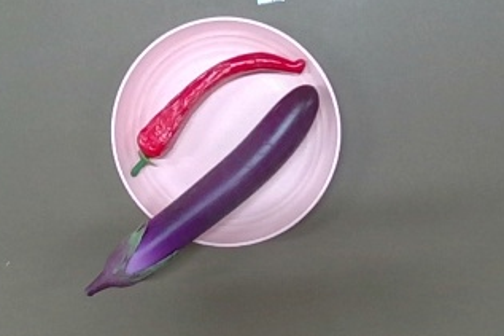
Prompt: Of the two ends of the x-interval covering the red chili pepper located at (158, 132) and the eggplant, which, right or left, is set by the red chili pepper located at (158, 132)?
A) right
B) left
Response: B) left

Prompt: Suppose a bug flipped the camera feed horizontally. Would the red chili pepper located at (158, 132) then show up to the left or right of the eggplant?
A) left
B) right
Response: B) right

